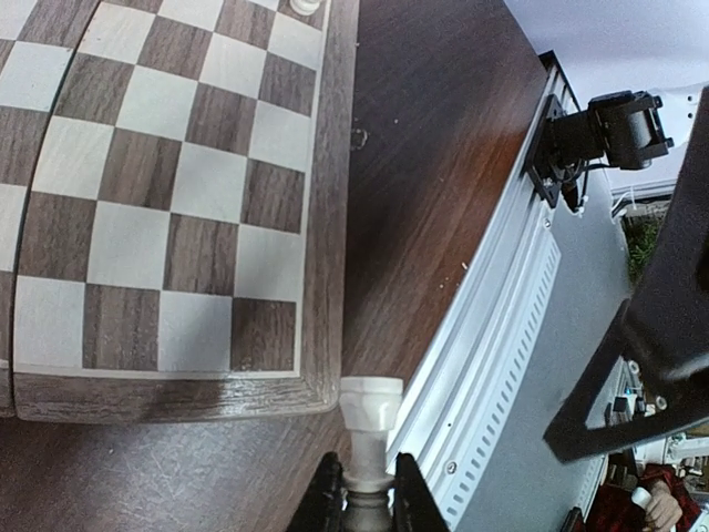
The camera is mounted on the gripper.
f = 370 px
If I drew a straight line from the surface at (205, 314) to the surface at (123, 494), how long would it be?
The surface at (205, 314) and the surface at (123, 494) are 10 centimetres apart.
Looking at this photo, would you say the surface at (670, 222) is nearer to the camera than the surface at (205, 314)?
Yes
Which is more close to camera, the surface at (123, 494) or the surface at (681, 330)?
Comparing the surface at (123, 494) and the surface at (681, 330), the smaller distance from the camera belongs to the surface at (681, 330).
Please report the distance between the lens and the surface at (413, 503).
The surface at (413, 503) lies at roughly 7 centimetres from the camera.
